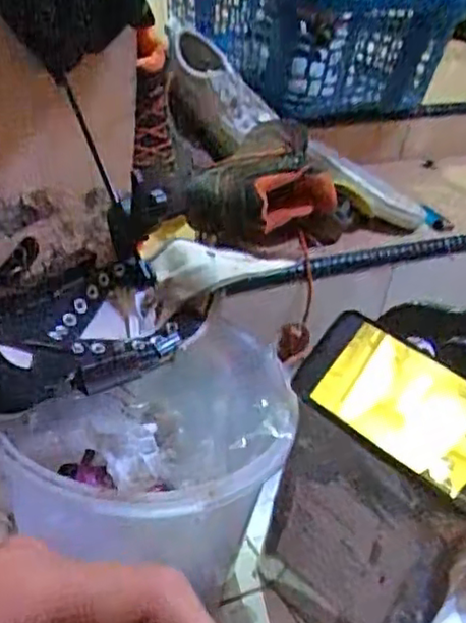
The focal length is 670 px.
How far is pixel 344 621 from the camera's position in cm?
57.8

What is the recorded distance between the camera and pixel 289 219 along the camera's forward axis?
0.845 meters

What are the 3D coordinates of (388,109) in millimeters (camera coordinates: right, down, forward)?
(246, -318, 1150)

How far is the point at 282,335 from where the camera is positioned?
800 millimetres

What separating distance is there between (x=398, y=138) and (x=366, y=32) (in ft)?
0.725

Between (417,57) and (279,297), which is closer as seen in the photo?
(279,297)

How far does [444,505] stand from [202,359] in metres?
0.258

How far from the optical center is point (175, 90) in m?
0.923

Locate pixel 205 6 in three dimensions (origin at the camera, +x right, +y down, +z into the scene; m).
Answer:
(-0.053, -0.535, 1.268)

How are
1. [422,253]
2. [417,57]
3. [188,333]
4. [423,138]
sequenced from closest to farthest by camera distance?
[188,333]
[422,253]
[417,57]
[423,138]

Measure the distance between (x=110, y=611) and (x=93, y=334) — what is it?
0.399 metres

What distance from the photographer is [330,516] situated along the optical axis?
0.559 m

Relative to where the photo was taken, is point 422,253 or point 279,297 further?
point 422,253

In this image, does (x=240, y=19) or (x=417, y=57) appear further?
(x=240, y=19)

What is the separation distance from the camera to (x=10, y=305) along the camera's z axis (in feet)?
1.679

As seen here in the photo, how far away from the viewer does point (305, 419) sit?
1.726 ft

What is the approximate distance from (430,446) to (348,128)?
2.566 ft

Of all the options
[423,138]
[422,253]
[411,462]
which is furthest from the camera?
[423,138]

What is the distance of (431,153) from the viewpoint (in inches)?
48.47

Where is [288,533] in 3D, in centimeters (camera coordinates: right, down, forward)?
(5.1, 20.4, 60.4)

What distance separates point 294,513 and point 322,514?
0.110 feet

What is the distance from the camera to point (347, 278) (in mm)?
902

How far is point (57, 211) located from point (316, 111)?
0.468 meters
